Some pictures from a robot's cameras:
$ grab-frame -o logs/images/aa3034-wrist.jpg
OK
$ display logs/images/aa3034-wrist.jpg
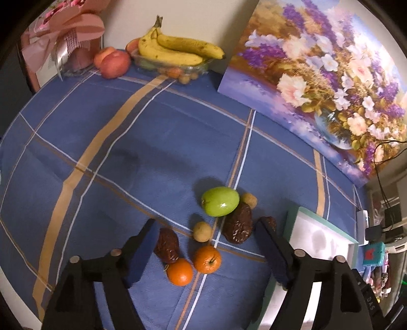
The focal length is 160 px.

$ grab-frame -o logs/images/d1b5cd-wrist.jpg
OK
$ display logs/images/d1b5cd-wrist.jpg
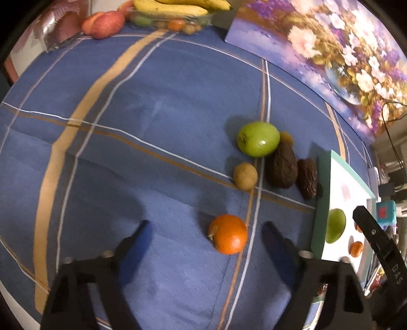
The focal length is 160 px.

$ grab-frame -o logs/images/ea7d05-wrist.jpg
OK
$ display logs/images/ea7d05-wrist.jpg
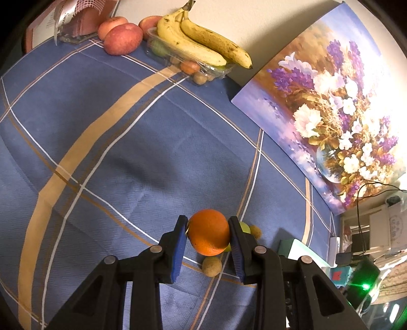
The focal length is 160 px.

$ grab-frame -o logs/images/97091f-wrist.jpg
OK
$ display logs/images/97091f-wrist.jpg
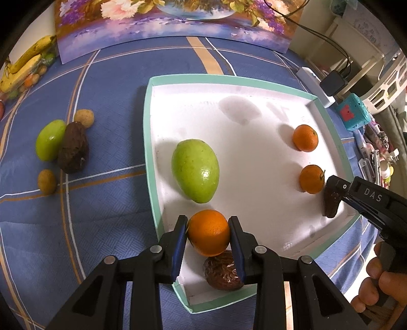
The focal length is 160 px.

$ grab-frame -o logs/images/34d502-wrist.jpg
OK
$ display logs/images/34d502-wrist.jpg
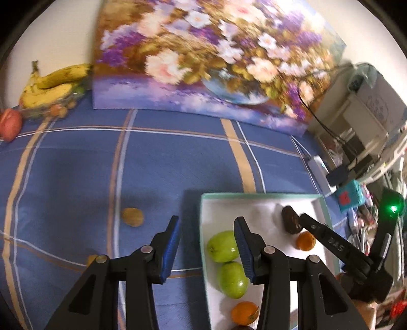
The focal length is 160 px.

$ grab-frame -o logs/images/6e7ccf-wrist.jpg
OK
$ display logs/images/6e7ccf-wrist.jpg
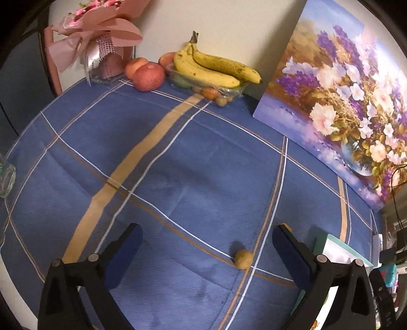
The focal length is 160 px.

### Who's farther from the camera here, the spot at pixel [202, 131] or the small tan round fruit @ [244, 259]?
The spot at pixel [202, 131].

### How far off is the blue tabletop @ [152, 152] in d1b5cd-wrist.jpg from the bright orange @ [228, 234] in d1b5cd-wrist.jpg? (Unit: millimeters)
Roughly 103 mm.

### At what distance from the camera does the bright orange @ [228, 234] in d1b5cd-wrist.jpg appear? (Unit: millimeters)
Roughly 118 mm.

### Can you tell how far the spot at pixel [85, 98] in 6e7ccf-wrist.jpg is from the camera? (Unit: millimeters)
Roughly 273 mm.

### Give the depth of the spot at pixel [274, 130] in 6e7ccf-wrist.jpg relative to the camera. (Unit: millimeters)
Roughly 330 mm.

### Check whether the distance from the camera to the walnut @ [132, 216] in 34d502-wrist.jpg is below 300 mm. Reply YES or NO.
YES.

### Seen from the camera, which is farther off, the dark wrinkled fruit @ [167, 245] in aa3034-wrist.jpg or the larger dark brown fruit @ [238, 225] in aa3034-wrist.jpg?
The larger dark brown fruit.

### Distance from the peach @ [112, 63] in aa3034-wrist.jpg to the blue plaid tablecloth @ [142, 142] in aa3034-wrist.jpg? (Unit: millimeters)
Roughly 233 mm.

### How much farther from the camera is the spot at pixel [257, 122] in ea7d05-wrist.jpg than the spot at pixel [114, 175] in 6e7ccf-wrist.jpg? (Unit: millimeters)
110 mm.

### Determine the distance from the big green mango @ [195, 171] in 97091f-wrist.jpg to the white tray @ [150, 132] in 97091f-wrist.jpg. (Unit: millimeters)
Roughly 54 mm.

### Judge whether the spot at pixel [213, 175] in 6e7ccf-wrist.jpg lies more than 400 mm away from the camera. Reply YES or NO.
NO.

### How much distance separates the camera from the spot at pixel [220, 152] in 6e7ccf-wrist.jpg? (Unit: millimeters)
Roughly 261 mm.

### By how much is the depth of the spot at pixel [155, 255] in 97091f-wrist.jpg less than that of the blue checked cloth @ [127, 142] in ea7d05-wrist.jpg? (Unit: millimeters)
101 mm.

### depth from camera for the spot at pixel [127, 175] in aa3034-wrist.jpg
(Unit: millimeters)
Roughly 204 mm.

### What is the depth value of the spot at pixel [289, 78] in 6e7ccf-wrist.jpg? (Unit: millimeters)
Roughly 242 mm.

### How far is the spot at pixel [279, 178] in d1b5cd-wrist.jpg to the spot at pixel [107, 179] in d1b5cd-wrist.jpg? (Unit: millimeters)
Roughly 174 mm.

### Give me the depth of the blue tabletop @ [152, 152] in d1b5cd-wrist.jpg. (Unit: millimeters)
Roughly 147 mm.

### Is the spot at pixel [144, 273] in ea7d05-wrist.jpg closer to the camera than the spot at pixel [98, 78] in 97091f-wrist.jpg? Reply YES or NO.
YES.

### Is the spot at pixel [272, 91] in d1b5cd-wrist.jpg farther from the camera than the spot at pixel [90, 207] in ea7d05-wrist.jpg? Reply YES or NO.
YES.

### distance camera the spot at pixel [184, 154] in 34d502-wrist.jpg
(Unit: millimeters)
Roughly 254 mm.

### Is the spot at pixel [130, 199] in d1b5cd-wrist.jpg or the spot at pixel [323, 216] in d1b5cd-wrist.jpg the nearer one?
The spot at pixel [130, 199] in d1b5cd-wrist.jpg.

